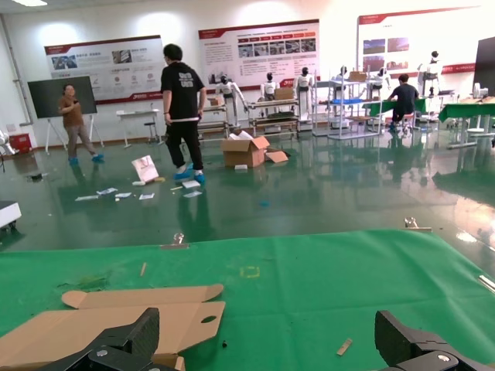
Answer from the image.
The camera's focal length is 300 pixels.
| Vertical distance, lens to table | 35 cm. |
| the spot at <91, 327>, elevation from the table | 2 cm. |
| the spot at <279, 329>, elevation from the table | 0 cm. |
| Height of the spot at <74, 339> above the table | 3 cm. |
